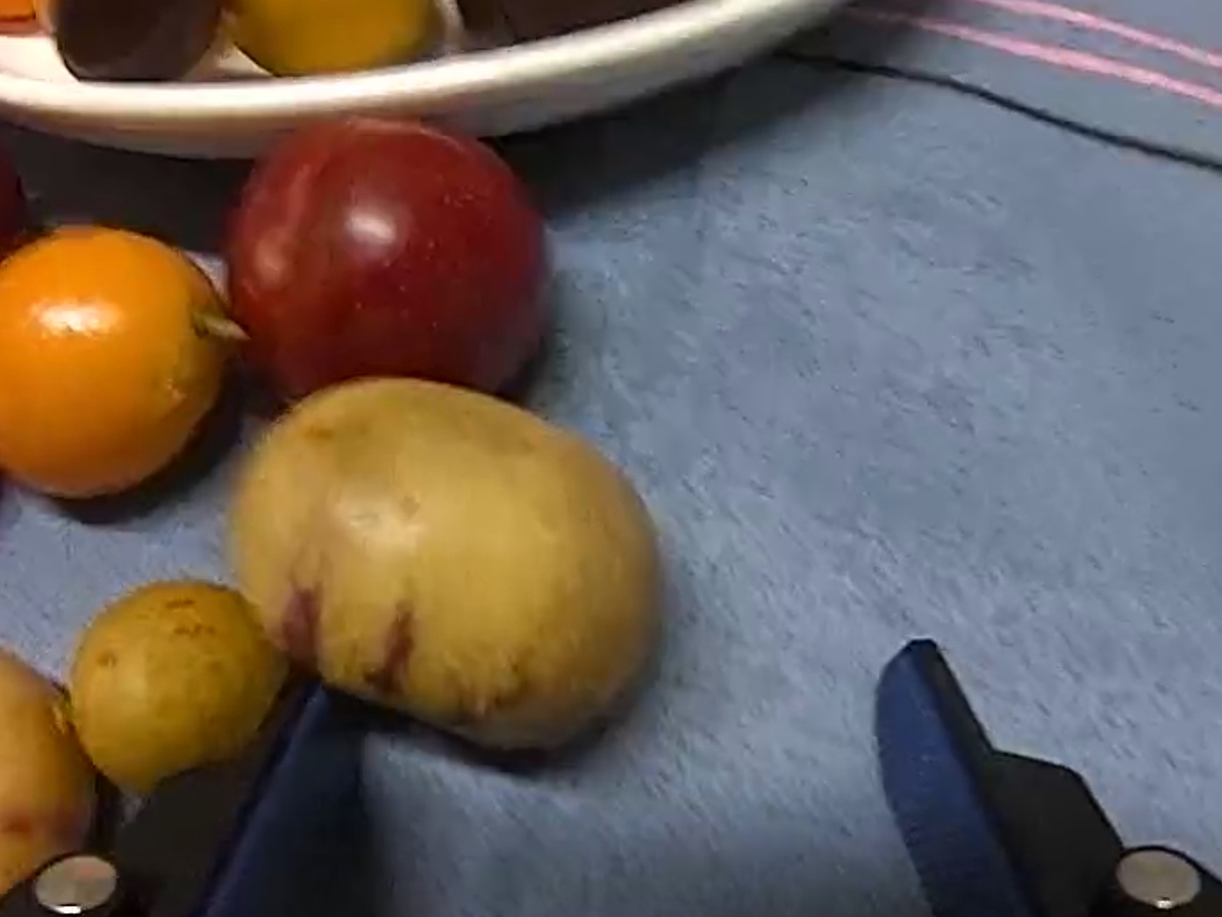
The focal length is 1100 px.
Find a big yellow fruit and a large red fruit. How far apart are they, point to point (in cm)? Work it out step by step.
Big yellow fruit: at (447, 558), depth ≈ 9.6 cm
Large red fruit: at (385, 254), depth ≈ 12.1 cm
Offset in the image plane ≈ 3.2 cm
Depth offset = 12.1 - 9.6 = 2.5 cm
Straight-line distance = √(offset in the image plane² + depth offset²) = √(3.2² + 2.5²) = 4.1 cm
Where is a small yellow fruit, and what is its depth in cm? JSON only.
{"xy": [175, 680], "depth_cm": 10.1}
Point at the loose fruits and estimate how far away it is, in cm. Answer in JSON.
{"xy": [99, 453], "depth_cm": 12.4}
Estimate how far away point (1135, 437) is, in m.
0.141
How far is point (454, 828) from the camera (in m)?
0.113
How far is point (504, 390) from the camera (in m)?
0.147
